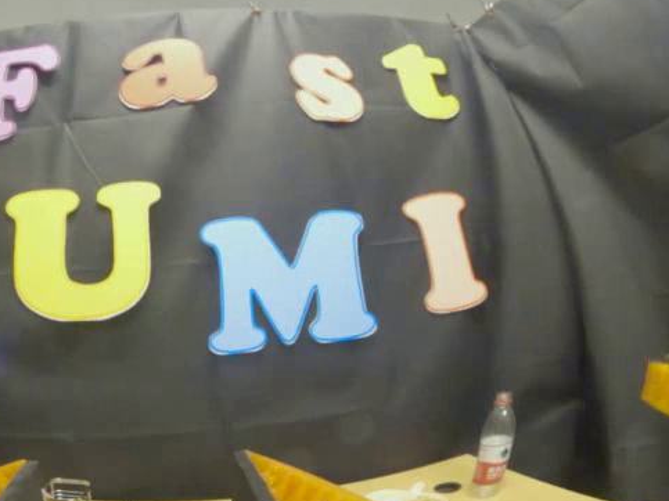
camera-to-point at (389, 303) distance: 1.02 metres
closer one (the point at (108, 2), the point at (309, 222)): the point at (309, 222)
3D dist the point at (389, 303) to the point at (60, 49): 1.14 metres
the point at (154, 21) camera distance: 1.04 metres
